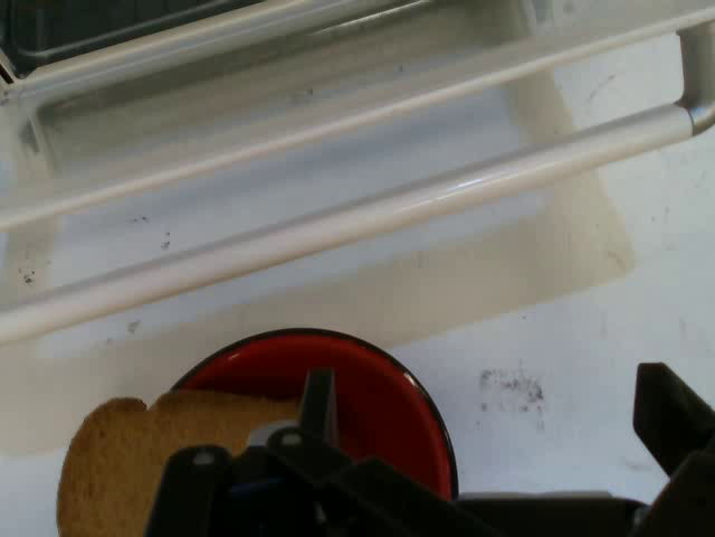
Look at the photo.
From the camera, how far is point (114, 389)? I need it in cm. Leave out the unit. 41.2
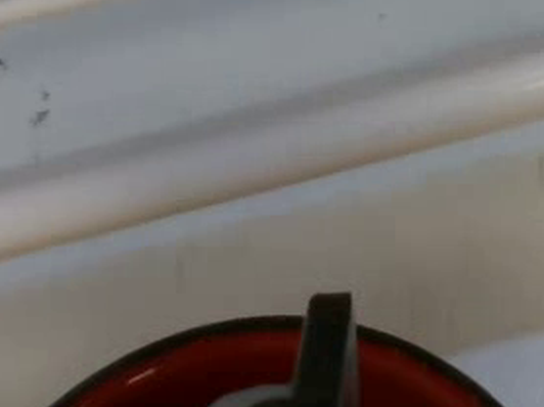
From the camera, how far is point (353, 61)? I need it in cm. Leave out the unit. 40.3
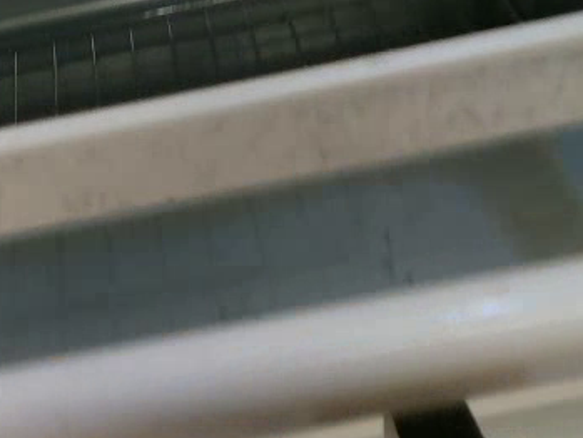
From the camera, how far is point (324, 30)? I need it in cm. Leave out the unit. 65.6
